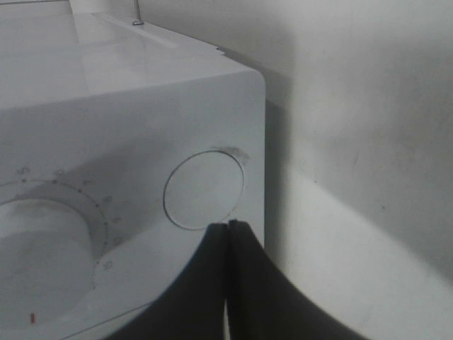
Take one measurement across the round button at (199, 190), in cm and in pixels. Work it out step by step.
True span ~ 3.4 cm
Edges: (164, 204), (243, 175)
Span in the image = sqrt((243 - 164)**2 + (204 - 175)**2) = 84 px
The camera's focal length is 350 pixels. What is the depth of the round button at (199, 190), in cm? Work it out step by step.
Distance from the camera = focal length * true span / span in the image = 350 * 3.4 / 84 = 14.2 cm
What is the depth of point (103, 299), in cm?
13.7
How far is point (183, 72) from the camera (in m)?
0.128
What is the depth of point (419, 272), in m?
0.111
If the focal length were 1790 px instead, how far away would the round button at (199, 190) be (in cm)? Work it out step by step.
Distance from the camera = focal length * true span / span in the image = 1790 * 3.4 / 84 = 72.5 cm
